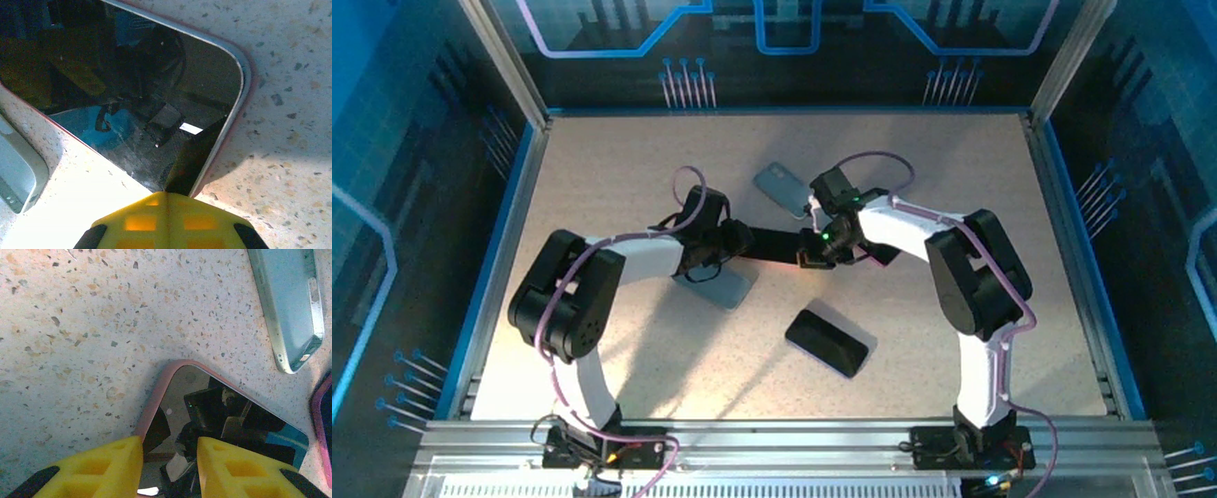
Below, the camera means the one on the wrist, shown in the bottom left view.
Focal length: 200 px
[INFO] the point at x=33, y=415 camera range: 0.079 m.
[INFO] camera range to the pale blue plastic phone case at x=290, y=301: 0.173 m.
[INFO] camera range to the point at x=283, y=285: 0.166 m.
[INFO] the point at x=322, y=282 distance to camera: 0.210 m.
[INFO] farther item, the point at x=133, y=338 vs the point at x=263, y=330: The point at x=263, y=330.
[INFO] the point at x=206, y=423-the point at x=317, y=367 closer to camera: The point at x=206, y=423.
